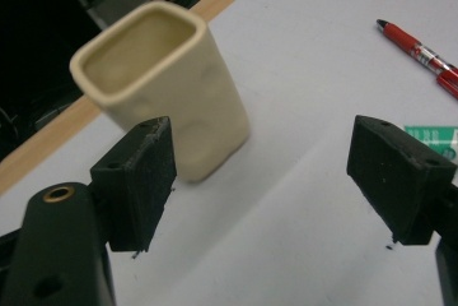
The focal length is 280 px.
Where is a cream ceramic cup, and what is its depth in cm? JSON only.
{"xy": [172, 79], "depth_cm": 16.4}
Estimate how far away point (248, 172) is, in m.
0.227
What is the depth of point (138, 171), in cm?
7.7
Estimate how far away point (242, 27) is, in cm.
34.4
